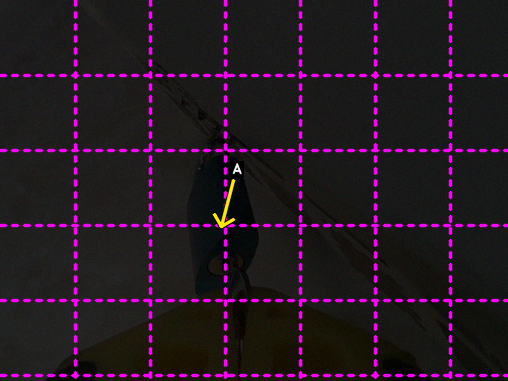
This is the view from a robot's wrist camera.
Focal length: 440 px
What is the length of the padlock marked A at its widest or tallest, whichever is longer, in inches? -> 1.5
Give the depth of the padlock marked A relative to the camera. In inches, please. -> 3.7
